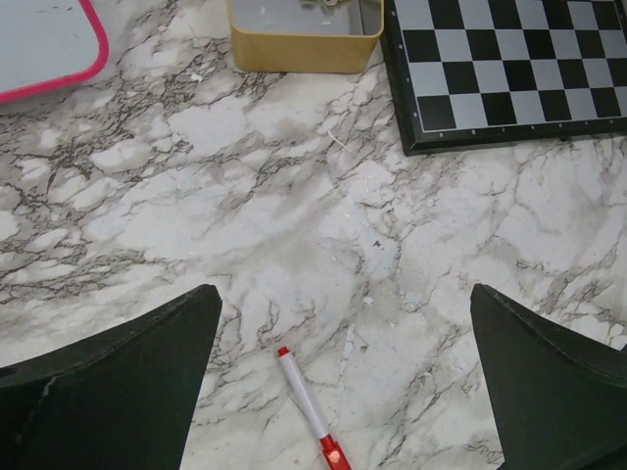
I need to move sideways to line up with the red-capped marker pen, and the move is 3.4 centimeters left.
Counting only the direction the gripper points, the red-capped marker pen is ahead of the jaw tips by 2.7 centimeters.
